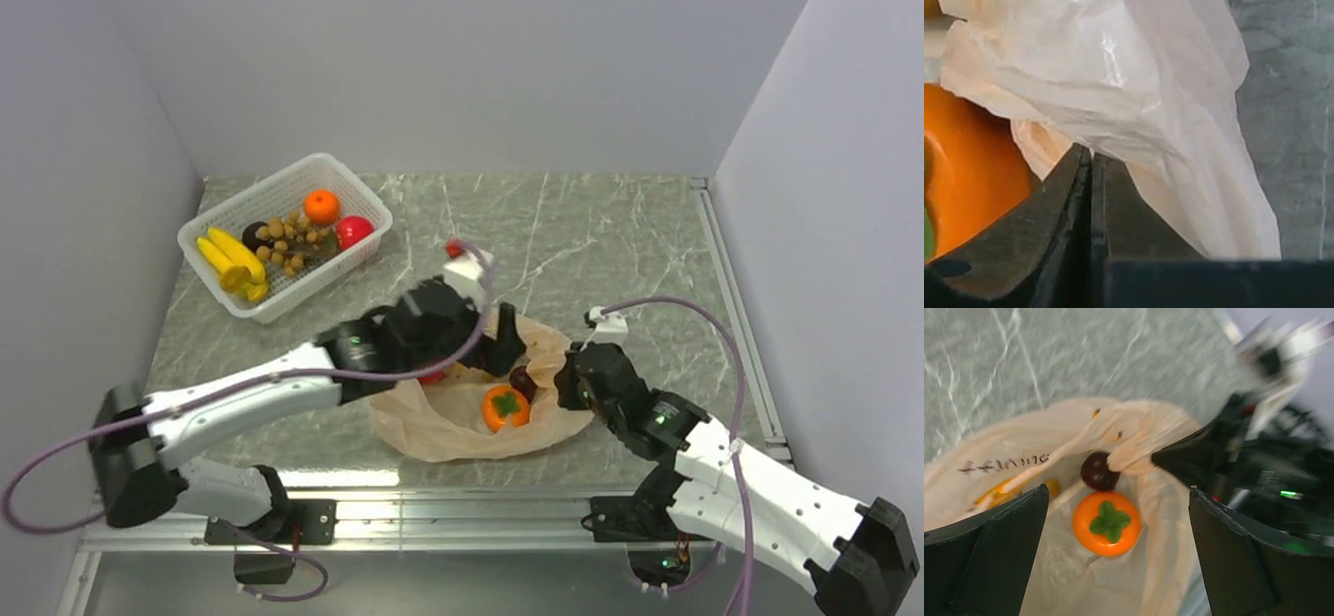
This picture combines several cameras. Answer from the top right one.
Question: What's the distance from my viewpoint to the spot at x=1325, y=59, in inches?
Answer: 8.6

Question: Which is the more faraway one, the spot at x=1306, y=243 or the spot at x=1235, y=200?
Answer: spot at x=1306, y=243

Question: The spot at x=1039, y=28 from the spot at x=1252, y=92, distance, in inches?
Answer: 4.8

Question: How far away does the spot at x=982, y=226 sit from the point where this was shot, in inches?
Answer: 7.9

